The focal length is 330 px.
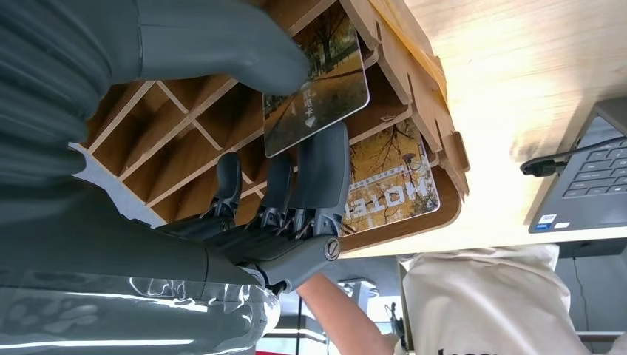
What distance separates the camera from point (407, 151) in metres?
0.150

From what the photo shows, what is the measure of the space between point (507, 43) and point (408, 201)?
0.158m

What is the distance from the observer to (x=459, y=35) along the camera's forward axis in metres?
0.222

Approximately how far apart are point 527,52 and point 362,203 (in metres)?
0.175

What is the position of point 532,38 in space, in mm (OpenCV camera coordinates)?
(147, -93, 220)

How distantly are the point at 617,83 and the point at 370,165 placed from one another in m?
0.226

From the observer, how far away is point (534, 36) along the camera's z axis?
0.219 m

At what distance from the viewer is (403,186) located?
0.149 metres

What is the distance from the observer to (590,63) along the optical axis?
9.16 inches

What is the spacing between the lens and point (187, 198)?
0.257 m

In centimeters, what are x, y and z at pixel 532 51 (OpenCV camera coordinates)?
(15.2, -8.7, 22.8)

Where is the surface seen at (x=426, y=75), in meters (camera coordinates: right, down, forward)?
(0.059, -0.053, 0.172)

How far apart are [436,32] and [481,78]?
0.059 metres

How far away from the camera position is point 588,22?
8.22 inches

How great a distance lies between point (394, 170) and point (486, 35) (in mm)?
139

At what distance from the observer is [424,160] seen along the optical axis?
14.5 cm

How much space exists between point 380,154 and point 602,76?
20.8cm

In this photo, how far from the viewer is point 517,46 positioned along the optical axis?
0.226 m
